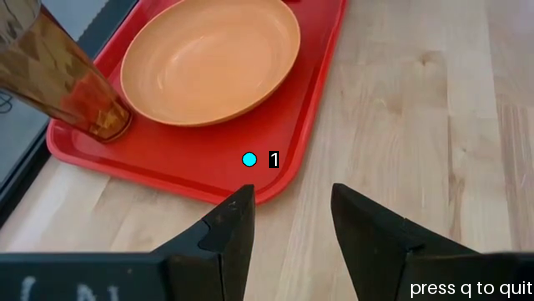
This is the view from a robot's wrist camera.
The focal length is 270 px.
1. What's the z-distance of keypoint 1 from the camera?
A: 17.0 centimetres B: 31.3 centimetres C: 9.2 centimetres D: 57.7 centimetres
B
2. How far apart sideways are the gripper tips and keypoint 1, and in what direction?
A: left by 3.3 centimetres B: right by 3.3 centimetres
A
